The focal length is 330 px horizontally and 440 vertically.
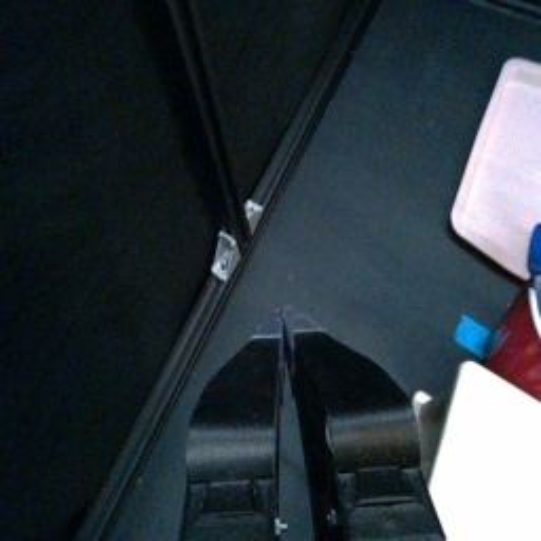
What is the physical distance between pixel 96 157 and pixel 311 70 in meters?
0.278

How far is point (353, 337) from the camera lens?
1.025 ft

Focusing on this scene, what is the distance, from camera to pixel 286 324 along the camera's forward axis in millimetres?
125

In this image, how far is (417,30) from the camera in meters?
0.408

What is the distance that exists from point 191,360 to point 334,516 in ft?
0.877

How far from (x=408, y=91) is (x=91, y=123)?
0.345 m

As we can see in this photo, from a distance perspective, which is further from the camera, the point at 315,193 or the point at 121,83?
the point at 315,193

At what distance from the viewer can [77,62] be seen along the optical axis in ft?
0.523

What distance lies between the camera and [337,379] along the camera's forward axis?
0.085 meters

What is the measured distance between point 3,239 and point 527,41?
0.530 meters

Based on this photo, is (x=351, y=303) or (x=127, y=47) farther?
(x=351, y=303)

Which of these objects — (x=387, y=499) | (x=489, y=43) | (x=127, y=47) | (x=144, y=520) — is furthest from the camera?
(x=489, y=43)

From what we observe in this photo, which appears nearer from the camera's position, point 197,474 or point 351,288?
point 197,474

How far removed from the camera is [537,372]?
0.703ft

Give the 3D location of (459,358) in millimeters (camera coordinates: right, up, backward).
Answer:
(173, -60, -299)

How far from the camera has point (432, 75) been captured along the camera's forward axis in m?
0.387

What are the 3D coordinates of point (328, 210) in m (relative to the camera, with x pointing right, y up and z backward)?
(0.062, 0.048, -0.351)

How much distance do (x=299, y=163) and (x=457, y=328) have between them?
0.205 meters

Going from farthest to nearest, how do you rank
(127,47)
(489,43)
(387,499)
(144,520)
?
(489,43) > (144,520) > (127,47) > (387,499)

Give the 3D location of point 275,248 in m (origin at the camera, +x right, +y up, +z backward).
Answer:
(0.005, 0.018, -0.346)

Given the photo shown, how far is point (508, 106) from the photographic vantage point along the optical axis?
36.6 centimetres

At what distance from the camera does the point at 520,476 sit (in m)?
0.181
